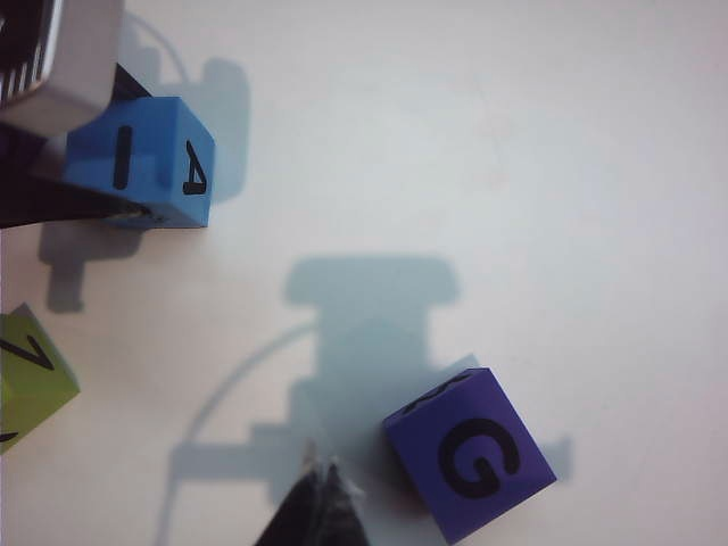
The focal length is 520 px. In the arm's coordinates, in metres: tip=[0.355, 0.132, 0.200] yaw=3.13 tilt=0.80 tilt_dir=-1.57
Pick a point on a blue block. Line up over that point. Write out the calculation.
Blue block: pixel (471, 457)
Where the gripper would land: (360, 427)
Gap right in the image ≈ 0.047 m
Gap up in the image ≈ -0.008 m
Image right, in the arm's axes = (cos(yaw), sin(yaw)) = (cos(3.13), sin(3.13)) = (-1.000, 0.012)
Image up, in the arm's axes = (-sin(yaw), cos(yaw)) = (-0.012, -1.000)
Move = gap right × image right + gap up × image up = 0.047 × (-1.000, 0.012) + (-0.008) × (-0.012, -1.000) = (-0.047, 0.009) m
New position = tip + move = (0.355, 0.132) + (-0.047, 0.009) = (0.308, 0.141) m
Distance to move = √((-0.047)² + 0.009²) = 0.048 m
Lined up before moving (within 0.02 m)? 0.048 ≥ 0.02, so no
